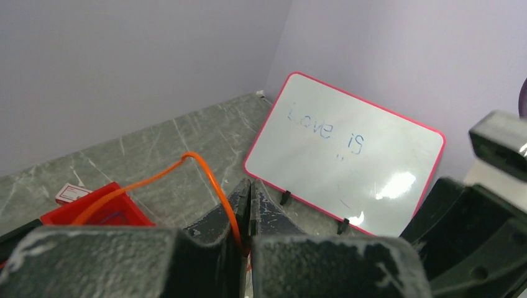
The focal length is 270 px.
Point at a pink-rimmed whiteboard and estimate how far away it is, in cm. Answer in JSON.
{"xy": [339, 151], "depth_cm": 65.8}
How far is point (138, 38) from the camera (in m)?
0.536
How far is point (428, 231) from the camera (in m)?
0.212
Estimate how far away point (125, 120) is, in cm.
64.6
